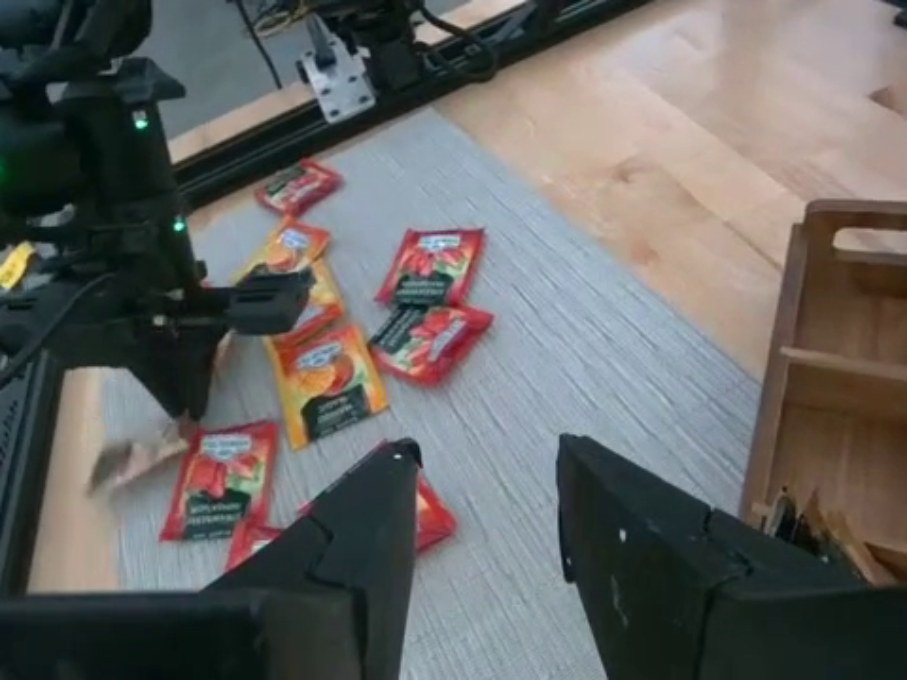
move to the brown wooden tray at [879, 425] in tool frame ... 19.5 centimeters right, then 7.2 centimeters down, then 14.9 centimeters forward.
